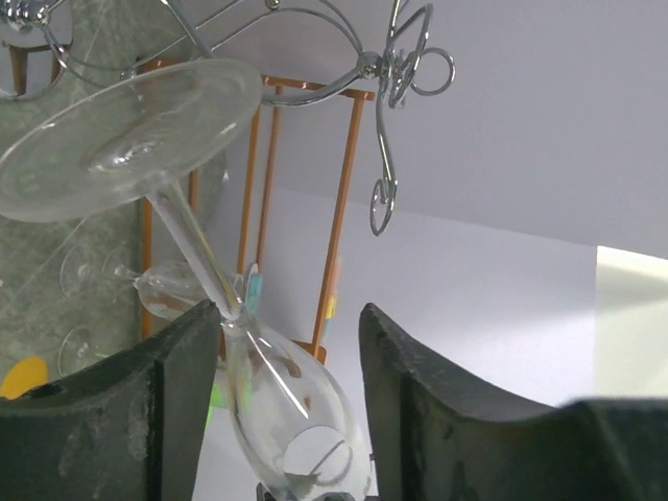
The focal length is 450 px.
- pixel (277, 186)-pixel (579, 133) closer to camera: pixel (579, 133)
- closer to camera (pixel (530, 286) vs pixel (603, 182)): pixel (603, 182)
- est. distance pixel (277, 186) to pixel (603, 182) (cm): 67.8
